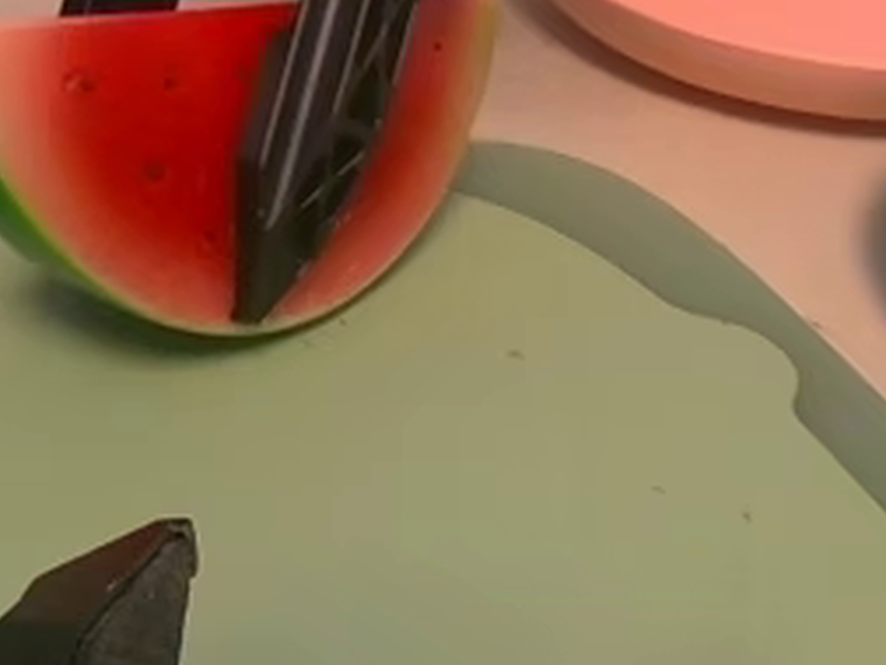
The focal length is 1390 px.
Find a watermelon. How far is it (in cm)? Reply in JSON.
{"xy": [89, 134], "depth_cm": 23.9}
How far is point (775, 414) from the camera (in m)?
0.271
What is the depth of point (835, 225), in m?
0.337
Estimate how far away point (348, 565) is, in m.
0.229
